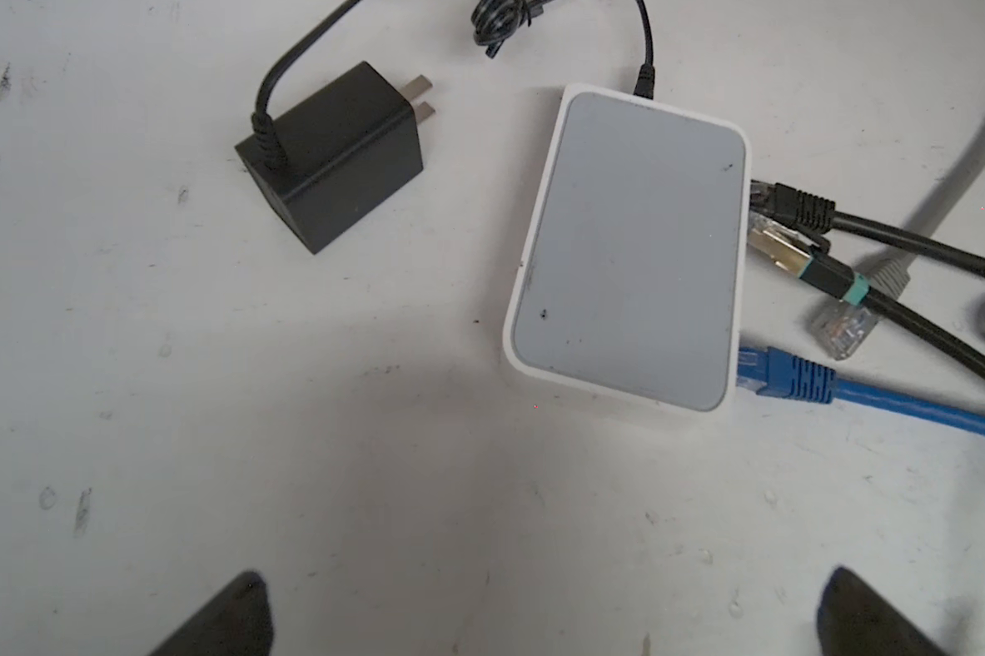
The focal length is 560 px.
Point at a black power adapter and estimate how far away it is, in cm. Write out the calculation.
Pixel: (341, 156)
Edge pixels: (269, 203), (419, 102)
Size in pixels = √((419 − 269)² + (203 − 102)²) = 181 px
Physical size ≈ 5.4 cm
Depth = focal length × physical size ÷ size in pixels = 560 × 5.4 ÷ 181 = 16.7 cm
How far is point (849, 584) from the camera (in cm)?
8.7
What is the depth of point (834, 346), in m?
0.19
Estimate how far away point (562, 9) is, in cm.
24.8
